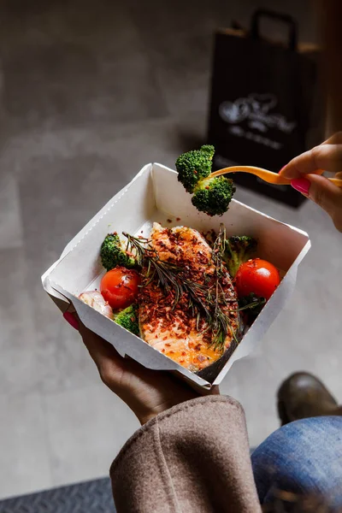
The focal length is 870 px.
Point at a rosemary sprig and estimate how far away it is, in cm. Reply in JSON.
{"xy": [220, 295], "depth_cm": 70.7}
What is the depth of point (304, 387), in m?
0.980
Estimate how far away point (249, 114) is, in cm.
111.7
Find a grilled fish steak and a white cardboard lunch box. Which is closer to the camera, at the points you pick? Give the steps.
Grilled fish steak: at (179, 315), depth ≈ 70.7 cm
White cardboard lunch box: at (170, 212), depth ≈ 78.0 cm
Compare the depths: 70.7 < 78.0
Closer: grilled fish steak
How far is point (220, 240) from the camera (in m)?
0.739
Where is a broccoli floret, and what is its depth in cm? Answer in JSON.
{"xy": [194, 166], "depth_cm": 68.0}
